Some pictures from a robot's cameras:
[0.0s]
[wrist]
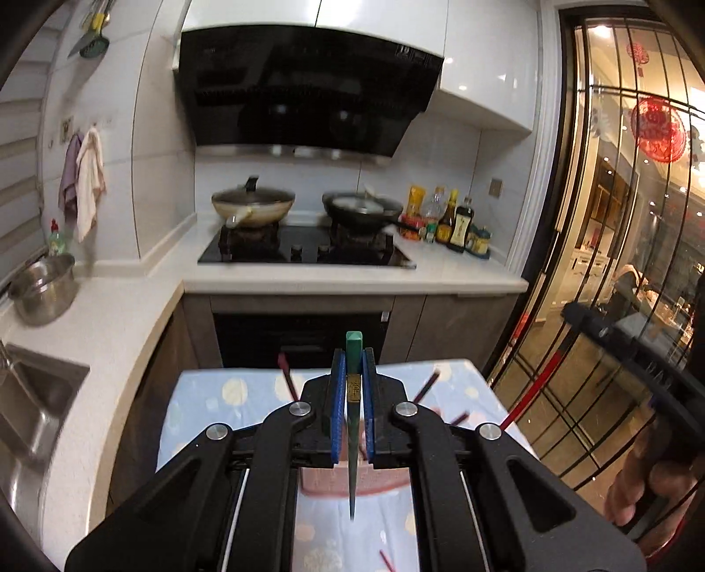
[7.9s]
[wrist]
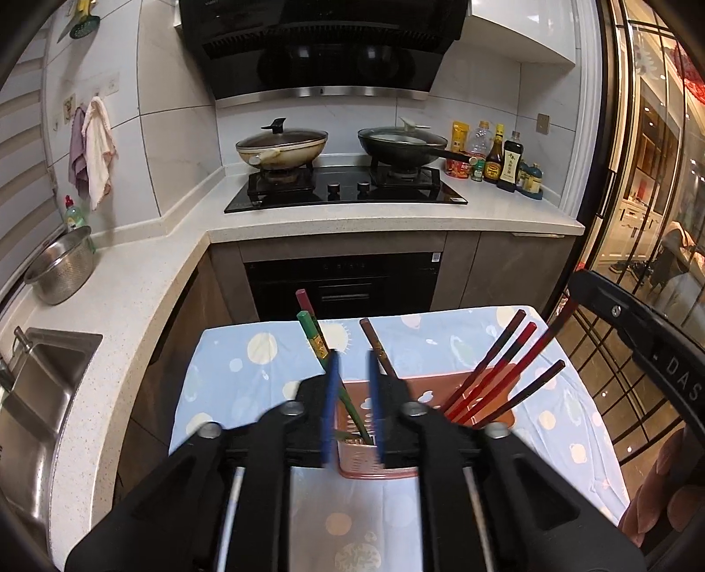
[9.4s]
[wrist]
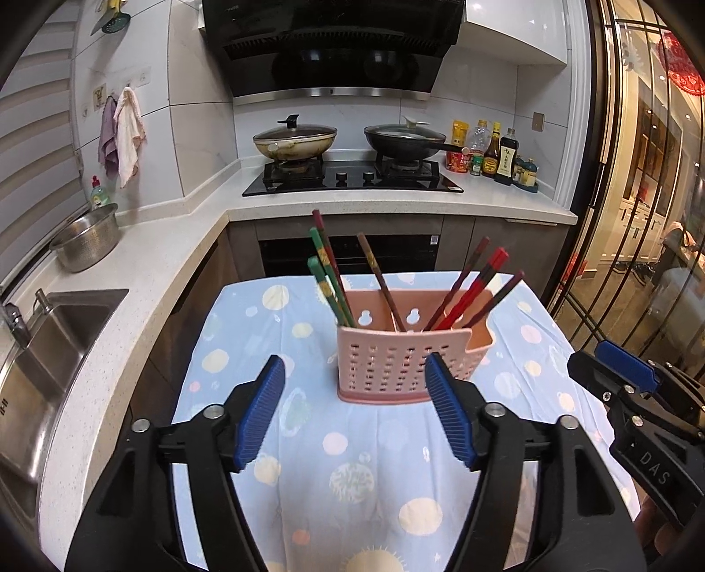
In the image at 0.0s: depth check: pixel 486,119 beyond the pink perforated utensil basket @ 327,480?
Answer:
yes
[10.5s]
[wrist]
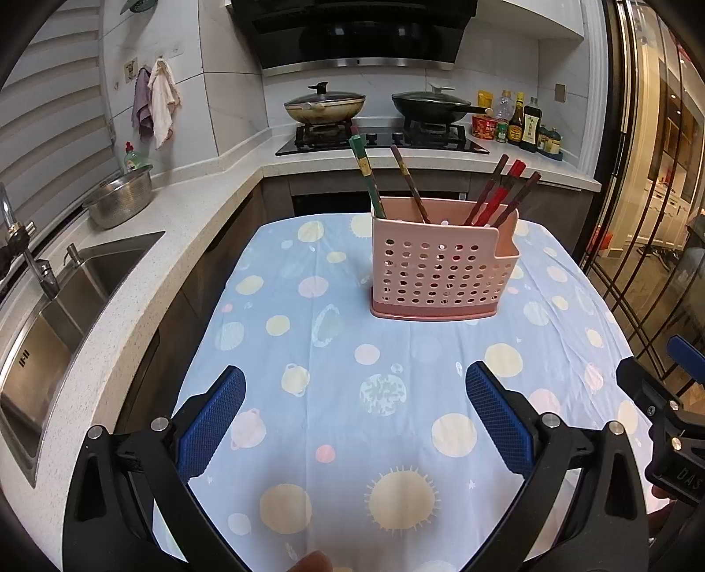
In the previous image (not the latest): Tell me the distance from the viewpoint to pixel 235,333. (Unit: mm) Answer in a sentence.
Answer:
The camera's distance to pixel 235,333 comes out to 425mm.
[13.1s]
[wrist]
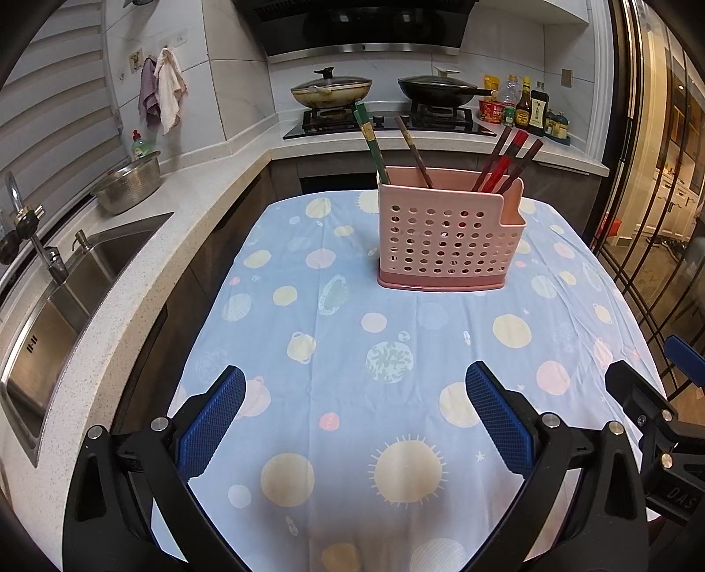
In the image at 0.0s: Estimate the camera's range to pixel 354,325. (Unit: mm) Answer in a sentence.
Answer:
Pixel 354,325 lies at roughly 919mm from the camera.
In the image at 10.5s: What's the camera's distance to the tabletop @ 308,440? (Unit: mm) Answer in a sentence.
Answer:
The camera's distance to the tabletop @ 308,440 comes out to 240mm.
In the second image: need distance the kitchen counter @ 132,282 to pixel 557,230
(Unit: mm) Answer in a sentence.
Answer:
The direct distance between the kitchen counter @ 132,282 and pixel 557,230 works out to 1294mm.
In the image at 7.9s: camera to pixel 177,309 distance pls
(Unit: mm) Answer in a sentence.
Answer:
Relative to the camera, pixel 177,309 sits at a depth of 480mm.
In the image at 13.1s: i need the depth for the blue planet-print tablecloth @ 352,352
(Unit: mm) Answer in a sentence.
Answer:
The blue planet-print tablecloth @ 352,352 is at a depth of 292mm.
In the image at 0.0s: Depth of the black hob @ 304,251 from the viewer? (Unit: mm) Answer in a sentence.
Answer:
The black hob @ 304,251 is at a depth of 969mm.
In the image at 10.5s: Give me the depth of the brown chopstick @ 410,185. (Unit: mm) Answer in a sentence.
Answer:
In camera coordinates, the brown chopstick @ 410,185 has a depth of 295mm.
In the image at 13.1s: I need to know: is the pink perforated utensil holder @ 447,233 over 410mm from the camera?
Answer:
no
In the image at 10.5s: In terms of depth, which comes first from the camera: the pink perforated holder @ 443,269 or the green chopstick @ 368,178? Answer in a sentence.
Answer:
Comparing the pink perforated holder @ 443,269 and the green chopstick @ 368,178, the smaller distance from the camera belongs to the green chopstick.
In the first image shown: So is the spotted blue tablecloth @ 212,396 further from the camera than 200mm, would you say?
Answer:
yes
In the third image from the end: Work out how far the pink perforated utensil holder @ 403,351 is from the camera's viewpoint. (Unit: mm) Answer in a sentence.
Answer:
Looking through the camera, the pink perforated utensil holder @ 403,351 is about 268mm away.
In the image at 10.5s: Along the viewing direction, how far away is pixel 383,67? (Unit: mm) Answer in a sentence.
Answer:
From where the picture was taken, pixel 383,67 is about 967mm away.
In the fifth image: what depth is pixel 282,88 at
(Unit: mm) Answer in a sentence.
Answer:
The camera sees pixel 282,88 at a depth of 1052mm.
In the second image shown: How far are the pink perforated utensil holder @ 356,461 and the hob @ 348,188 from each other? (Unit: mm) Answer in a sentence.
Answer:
distance from the pink perforated utensil holder @ 356,461 to the hob @ 348,188 is roughly 795mm
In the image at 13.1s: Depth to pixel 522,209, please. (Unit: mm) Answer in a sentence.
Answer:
The estimated depth of pixel 522,209 from the camera is 490mm.
